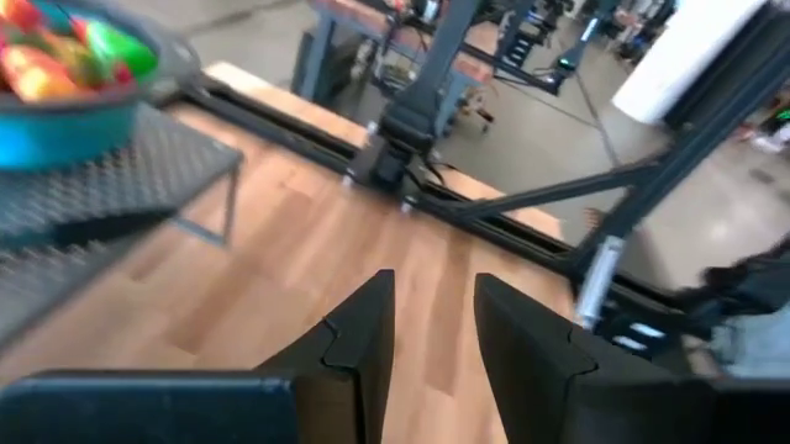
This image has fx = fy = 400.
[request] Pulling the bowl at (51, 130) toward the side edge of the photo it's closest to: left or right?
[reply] left
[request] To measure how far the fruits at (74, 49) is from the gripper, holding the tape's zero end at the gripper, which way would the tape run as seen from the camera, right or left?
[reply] left
